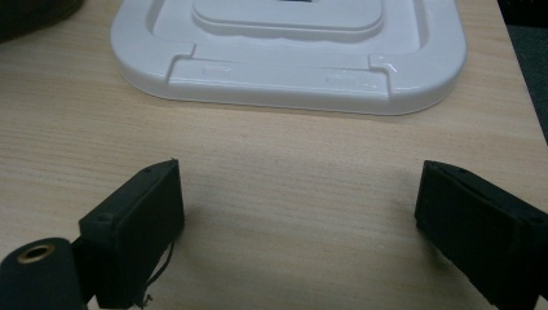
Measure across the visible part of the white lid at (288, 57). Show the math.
Real span ≈ 15.5 cm
Edges: (116, 57), (464, 57)
Span in the image = 464 - 116 = 348 px
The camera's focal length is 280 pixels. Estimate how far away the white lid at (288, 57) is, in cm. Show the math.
Depth = focal length * real span / span in the image = 280 * 15.5 / 348 = 12.5 cm
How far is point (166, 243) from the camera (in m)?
0.07
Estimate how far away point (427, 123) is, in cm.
12.4
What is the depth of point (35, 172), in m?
0.11
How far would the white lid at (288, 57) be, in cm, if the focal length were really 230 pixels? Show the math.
Depth = focal length * real span / span in the image = 230 * 15.5 / 348 = 10.2 cm
